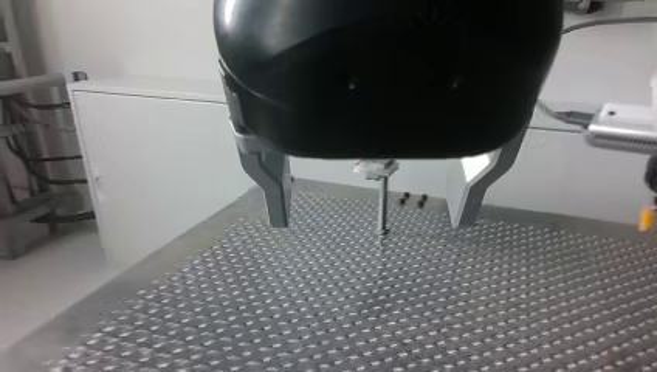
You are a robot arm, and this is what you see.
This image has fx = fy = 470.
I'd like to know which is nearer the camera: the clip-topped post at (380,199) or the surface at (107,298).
the surface at (107,298)
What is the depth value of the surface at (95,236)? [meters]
2.065 meters
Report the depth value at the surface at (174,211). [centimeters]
157.4 centimeters
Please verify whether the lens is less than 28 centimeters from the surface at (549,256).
no
